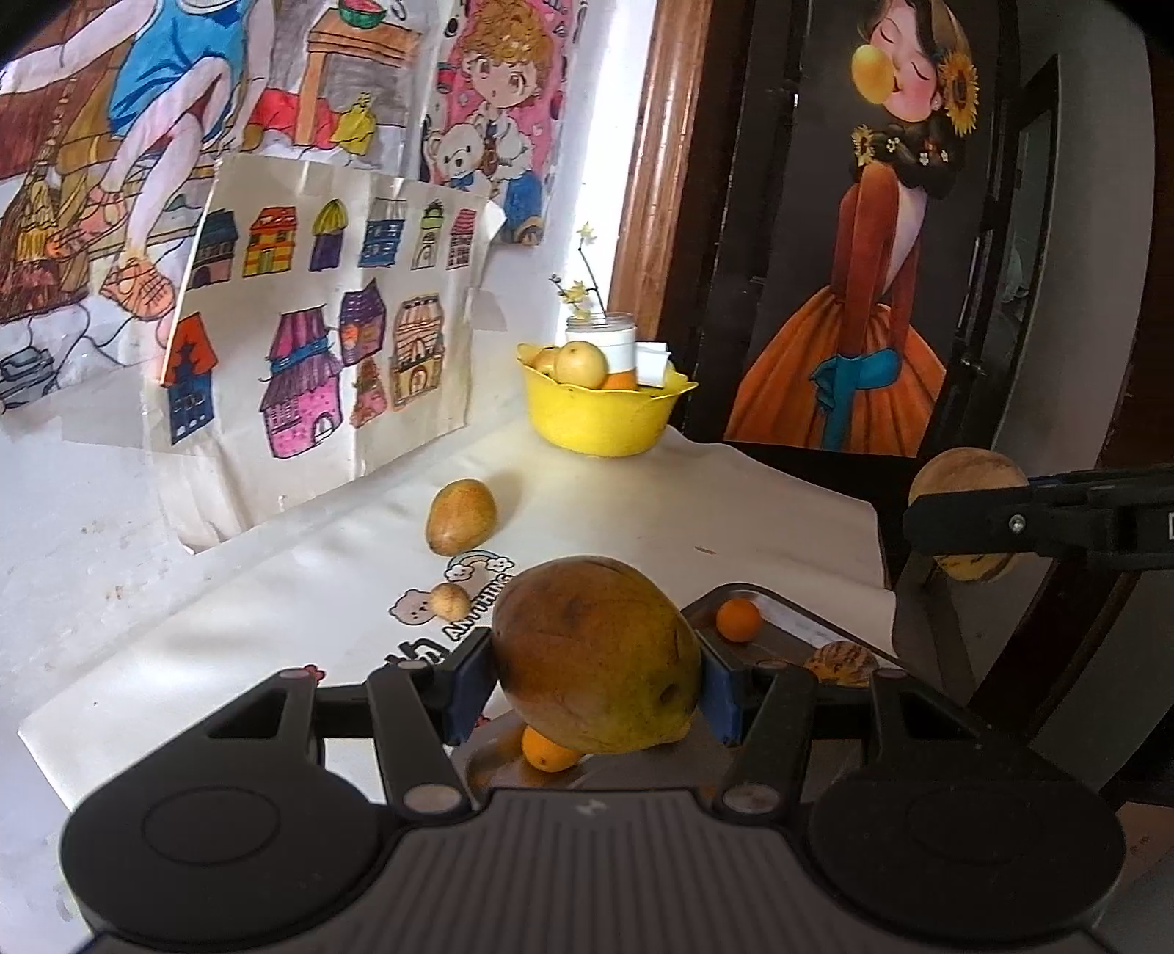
Can you estimate how wide the brown oval fruit at (596, 657) actually is? Answer in inches. Answer in a sentence.
The estimated width of the brown oval fruit at (596, 657) is 2.0 inches.

Determine the distance from the yellow bowl at (577, 419) to the brown oval fruit at (596, 657). Answer in inches. Answer in a sentence.
A straight line from the yellow bowl at (577, 419) to the brown oval fruit at (596, 657) would be 19.6 inches long.

